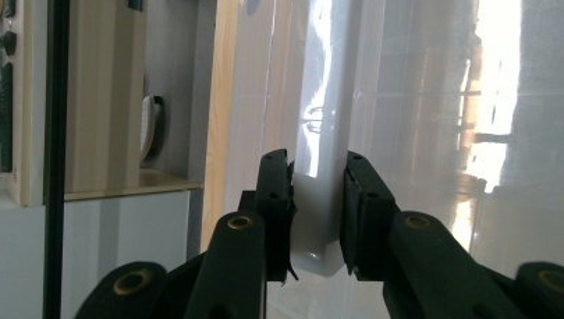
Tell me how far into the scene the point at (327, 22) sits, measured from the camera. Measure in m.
Around 0.093 m.
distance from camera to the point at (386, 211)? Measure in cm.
Around 8.0 cm.
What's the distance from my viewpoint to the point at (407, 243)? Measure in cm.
Around 6.9 cm.
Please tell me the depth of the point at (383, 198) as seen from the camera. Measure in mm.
Around 79 mm.
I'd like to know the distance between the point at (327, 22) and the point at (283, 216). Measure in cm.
Around 6.1 cm.
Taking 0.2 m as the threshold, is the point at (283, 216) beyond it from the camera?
No.
